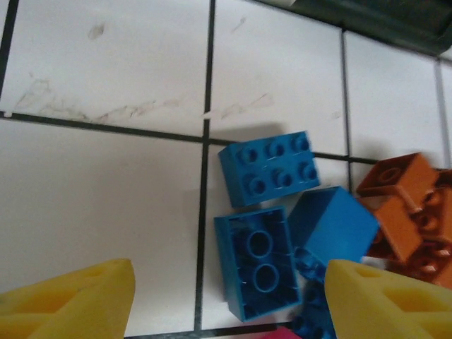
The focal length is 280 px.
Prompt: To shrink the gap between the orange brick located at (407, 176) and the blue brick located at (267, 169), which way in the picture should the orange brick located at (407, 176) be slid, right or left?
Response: left

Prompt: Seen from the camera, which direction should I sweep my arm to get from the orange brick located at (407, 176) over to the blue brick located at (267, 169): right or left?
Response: left

